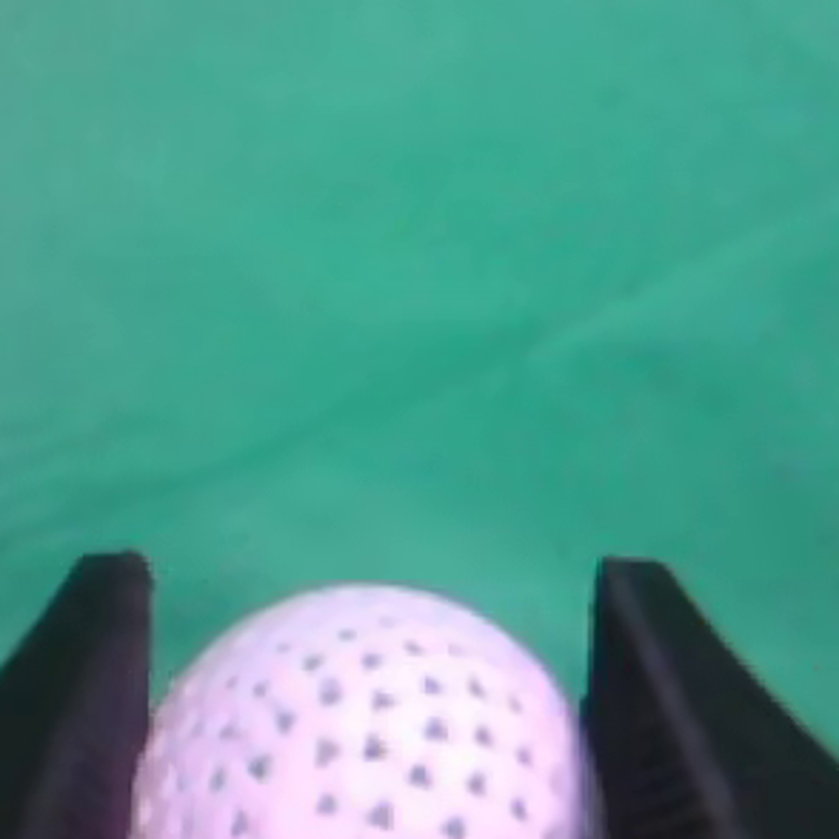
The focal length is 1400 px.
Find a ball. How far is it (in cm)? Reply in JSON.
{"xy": [363, 814], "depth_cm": 9.8}
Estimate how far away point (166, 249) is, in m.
0.197
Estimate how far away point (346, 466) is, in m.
0.199
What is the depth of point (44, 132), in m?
0.197
